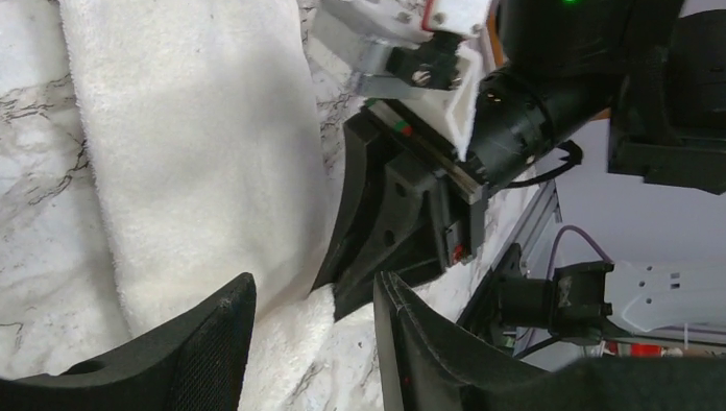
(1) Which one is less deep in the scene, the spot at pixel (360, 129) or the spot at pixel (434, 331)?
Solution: spot at pixel (434, 331)
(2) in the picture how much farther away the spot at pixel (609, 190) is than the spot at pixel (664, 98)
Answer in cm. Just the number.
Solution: 55.1
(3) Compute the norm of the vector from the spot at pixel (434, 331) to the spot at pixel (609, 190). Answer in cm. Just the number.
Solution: 78.5
